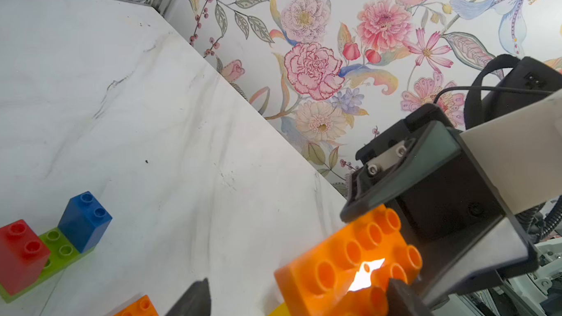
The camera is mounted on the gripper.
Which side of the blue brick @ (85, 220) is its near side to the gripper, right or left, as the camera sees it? Right
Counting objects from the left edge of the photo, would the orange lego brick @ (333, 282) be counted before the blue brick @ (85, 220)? No
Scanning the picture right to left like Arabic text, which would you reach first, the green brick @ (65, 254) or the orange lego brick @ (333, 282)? The orange lego brick
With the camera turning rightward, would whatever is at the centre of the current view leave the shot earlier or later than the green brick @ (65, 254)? Later
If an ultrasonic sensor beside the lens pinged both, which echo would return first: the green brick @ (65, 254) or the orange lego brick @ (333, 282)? The orange lego brick
